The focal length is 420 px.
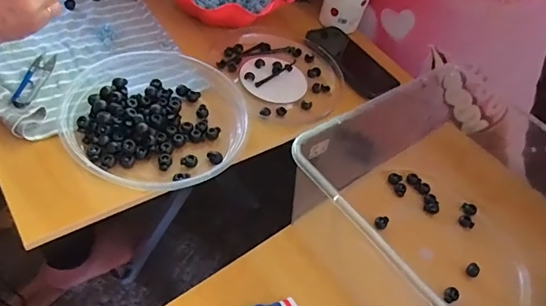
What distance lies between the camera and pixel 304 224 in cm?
50.3

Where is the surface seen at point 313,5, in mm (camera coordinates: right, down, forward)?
(81, -294, 842)

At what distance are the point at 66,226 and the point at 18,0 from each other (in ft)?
0.847

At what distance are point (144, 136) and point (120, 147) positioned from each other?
2.9cm

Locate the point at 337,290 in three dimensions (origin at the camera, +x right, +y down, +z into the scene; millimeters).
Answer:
(70, 151, 464)

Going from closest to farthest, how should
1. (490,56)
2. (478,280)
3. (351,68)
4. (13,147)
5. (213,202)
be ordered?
(13,147), (478,280), (490,56), (351,68), (213,202)

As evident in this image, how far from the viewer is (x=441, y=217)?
0.575 meters

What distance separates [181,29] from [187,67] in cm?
23.3

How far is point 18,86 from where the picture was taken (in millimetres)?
521

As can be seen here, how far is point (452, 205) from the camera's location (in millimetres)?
586

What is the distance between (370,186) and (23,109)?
0.446 meters

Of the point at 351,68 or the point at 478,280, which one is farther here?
the point at 351,68

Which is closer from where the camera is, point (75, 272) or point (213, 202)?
point (75, 272)

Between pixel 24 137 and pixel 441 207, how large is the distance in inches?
20.78

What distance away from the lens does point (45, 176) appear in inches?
17.27

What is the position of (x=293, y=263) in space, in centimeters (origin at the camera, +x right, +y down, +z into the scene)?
(2.3, 12.5, 47.6)

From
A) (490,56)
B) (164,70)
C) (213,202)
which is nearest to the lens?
(164,70)

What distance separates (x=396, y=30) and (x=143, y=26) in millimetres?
451

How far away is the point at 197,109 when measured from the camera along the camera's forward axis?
0.554 metres

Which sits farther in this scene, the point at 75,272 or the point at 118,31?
the point at 75,272

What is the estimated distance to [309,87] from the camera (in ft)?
2.113

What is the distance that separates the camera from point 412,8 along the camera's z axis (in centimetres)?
75.3

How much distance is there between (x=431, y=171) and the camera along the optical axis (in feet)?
2.030
